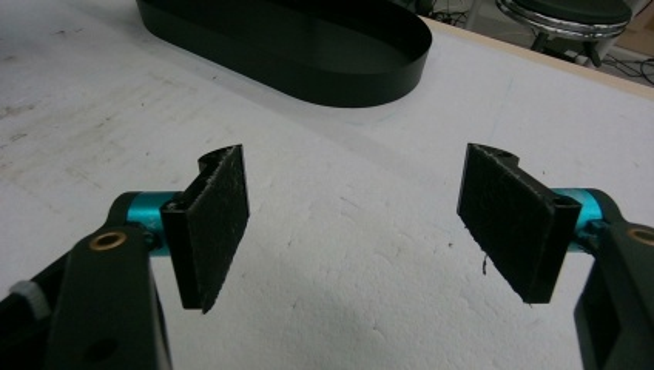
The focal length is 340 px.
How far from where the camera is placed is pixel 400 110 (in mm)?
260

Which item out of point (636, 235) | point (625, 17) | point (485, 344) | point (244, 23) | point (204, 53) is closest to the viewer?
point (636, 235)

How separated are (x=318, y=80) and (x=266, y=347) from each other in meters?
0.178

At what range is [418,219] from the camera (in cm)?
19.2

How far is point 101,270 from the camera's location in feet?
0.203

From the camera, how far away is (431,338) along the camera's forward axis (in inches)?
5.84

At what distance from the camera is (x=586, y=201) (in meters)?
0.081

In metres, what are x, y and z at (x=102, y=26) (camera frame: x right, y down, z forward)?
(-0.212, -0.149, 0.314)

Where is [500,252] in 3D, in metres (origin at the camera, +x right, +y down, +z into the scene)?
(0.047, 0.018, 0.090)

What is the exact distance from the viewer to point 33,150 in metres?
0.205

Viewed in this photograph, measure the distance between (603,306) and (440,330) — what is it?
0.094 metres

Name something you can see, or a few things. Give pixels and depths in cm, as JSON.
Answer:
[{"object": "tray", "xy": [309, 47], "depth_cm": 31.8}]

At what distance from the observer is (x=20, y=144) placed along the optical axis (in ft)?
0.681

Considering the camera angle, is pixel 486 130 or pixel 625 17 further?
pixel 625 17

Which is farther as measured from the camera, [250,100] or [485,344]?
[250,100]

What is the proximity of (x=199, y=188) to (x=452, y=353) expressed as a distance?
0.128 meters

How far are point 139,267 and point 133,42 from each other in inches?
12.22

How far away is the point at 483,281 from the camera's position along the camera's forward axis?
0.554 feet
